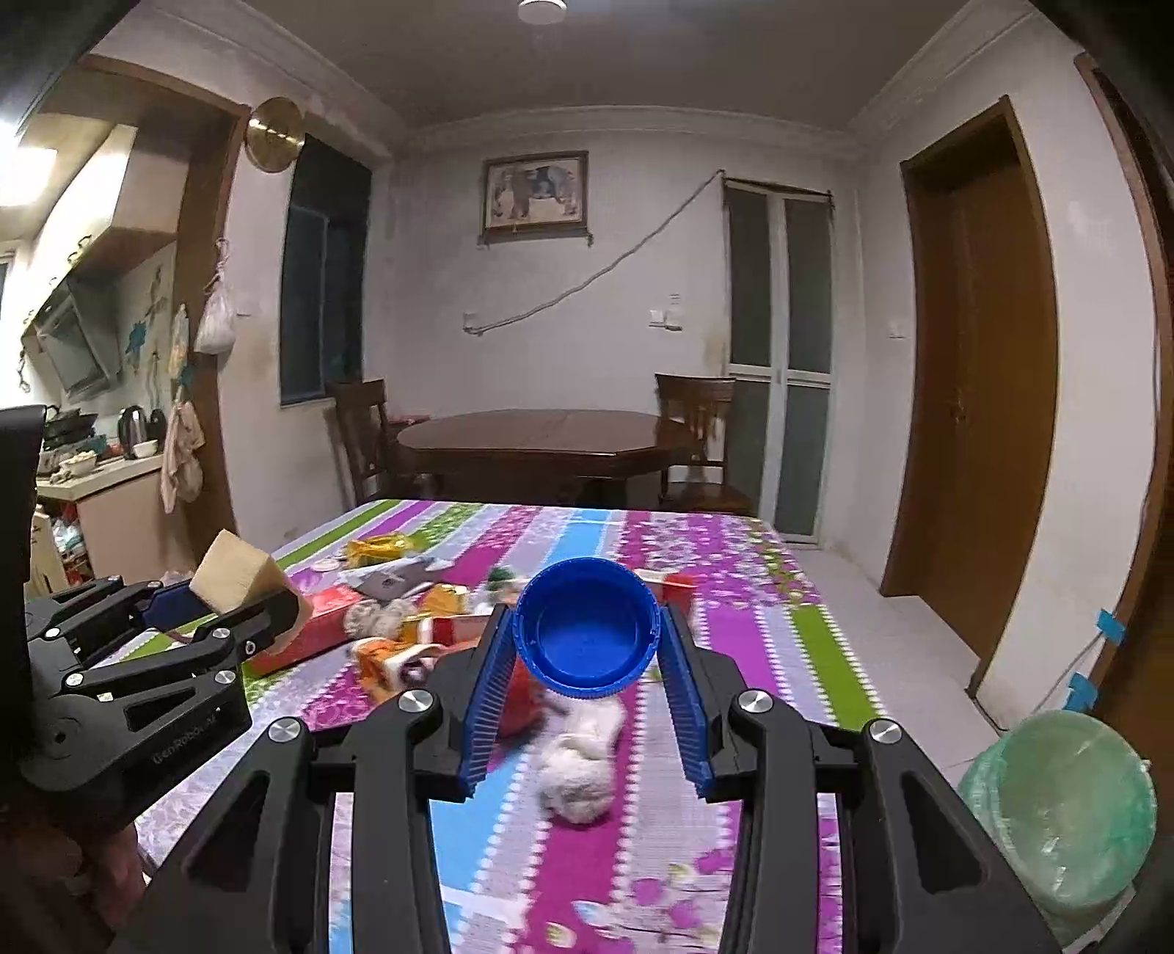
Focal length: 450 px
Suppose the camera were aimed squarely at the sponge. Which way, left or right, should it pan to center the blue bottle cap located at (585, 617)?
Right.

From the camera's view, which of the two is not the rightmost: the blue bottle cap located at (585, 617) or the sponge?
The sponge.

